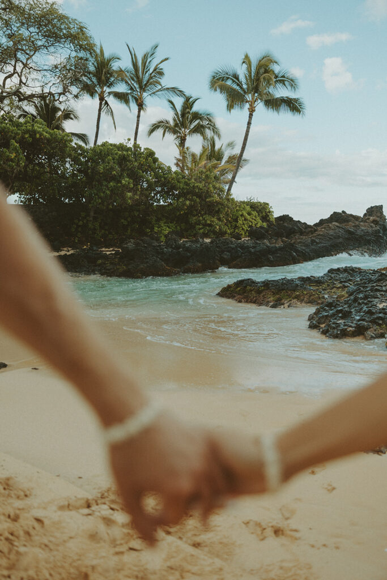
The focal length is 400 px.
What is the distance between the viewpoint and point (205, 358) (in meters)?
4.19

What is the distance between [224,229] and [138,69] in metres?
11.6

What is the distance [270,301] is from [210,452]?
23.7ft

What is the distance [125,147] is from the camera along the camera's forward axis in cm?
1969

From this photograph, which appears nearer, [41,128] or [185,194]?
[41,128]

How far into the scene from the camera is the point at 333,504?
5.24 feet

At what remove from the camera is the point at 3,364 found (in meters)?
3.58

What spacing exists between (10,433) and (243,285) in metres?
7.50

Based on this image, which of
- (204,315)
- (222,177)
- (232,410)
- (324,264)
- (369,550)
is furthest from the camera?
(222,177)

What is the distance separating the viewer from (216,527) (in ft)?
4.72

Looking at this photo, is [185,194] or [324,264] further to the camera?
[185,194]

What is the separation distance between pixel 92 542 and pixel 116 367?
78 cm

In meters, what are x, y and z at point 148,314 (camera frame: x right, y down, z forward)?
(-0.82, 0.45, 7.29)

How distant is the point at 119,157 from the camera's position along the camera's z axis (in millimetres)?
19078

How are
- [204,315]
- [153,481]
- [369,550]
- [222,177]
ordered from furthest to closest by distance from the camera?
[222,177] > [204,315] > [369,550] > [153,481]

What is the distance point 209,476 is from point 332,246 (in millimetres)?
21989

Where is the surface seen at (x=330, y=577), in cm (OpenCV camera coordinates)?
(41, 85, 119)

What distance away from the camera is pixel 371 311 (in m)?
5.64

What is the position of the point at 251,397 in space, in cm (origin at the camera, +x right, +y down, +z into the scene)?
(42, 78, 293)

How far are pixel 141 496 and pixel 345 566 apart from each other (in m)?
0.81

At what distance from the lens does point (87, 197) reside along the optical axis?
19781 millimetres

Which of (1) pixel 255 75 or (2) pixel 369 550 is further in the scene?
(1) pixel 255 75

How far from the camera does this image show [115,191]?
18.9 meters
